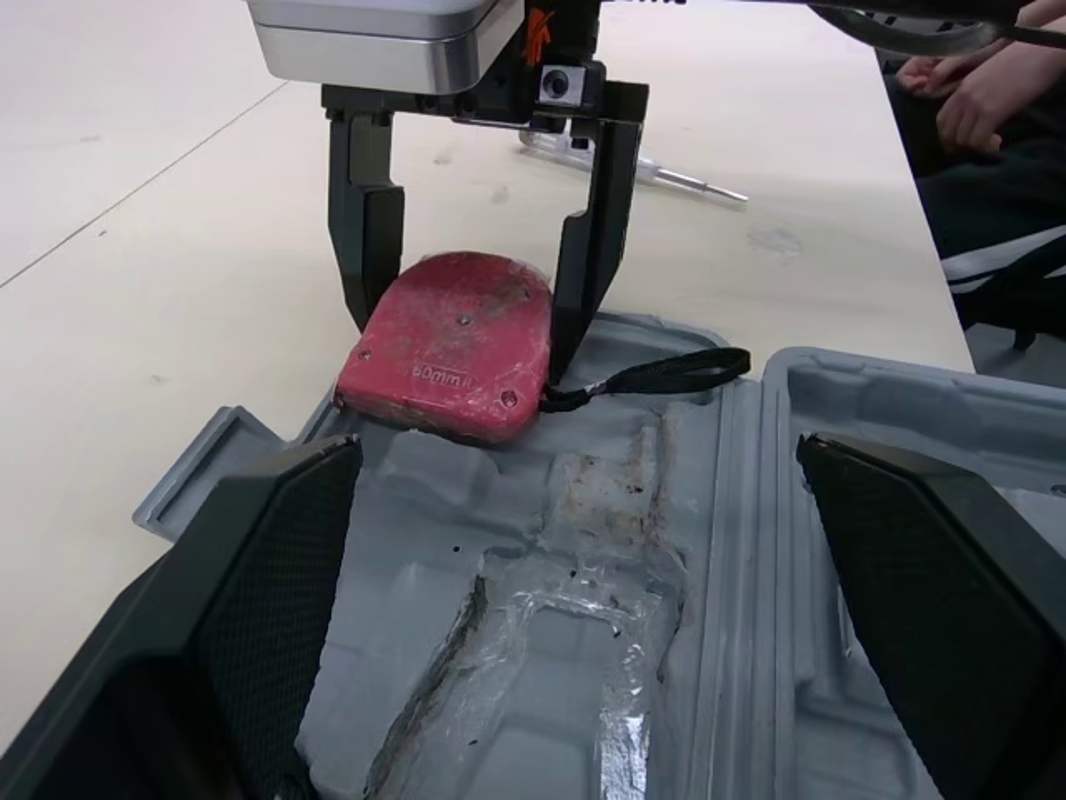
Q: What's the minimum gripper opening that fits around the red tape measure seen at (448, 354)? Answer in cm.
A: 5.5 cm
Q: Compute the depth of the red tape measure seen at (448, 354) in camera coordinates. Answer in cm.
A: 18.9 cm
